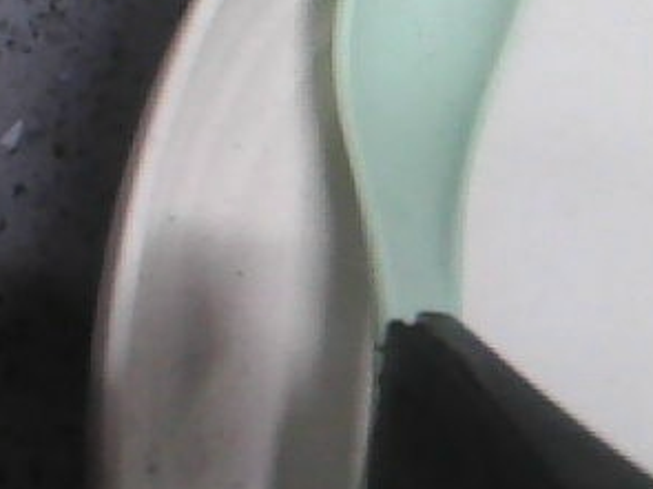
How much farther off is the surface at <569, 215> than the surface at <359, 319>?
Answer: The surface at <569, 215> sits 3.6 cm further back.
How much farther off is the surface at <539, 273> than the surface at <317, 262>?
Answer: The surface at <539, 273> sits 3.3 cm further back.
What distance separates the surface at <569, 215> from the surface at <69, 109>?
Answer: That's roughly 10.2 cm.
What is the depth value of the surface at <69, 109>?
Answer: It's 15.2 cm away.
